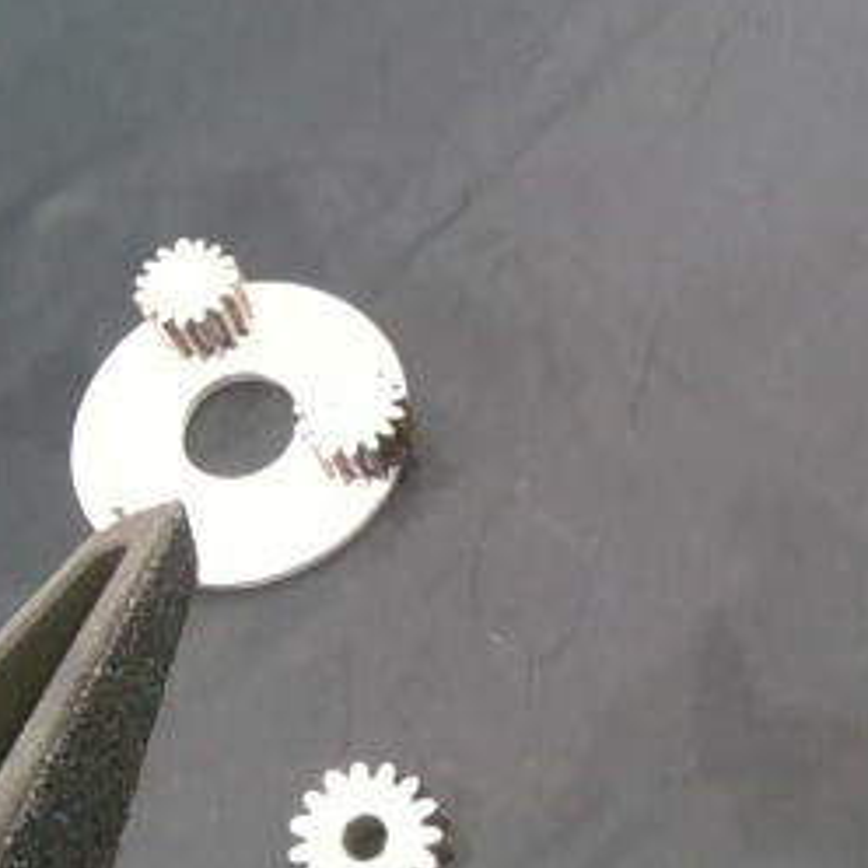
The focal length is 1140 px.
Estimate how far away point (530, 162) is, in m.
0.51
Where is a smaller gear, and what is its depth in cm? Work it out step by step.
Position in the image: (369, 848)
Opposite edges: (299, 841), (446, 841)
Span in the image = 446 - 299 = 147 px
Real span ~ 5.1 cm
Distance = focal length * real span / span in the image = 1140 * 5.1 / 147 = 39.6 cm
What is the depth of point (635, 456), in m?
0.45
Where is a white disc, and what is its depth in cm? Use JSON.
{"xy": [278, 516], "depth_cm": 44.4}
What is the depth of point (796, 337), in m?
0.47
